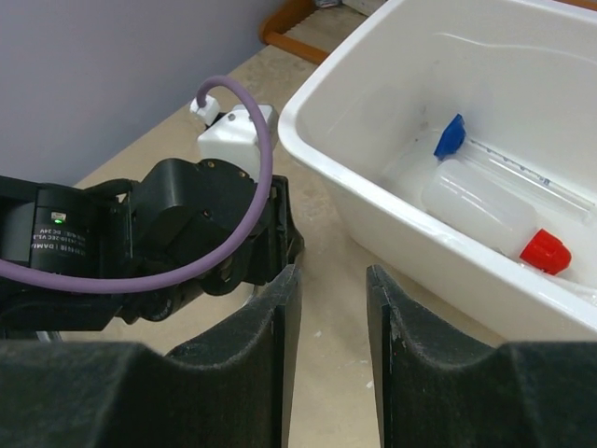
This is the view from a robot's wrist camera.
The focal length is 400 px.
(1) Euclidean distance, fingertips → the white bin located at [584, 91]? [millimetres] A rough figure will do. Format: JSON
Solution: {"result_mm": 323}
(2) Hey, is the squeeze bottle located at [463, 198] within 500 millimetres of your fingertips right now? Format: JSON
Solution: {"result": true}
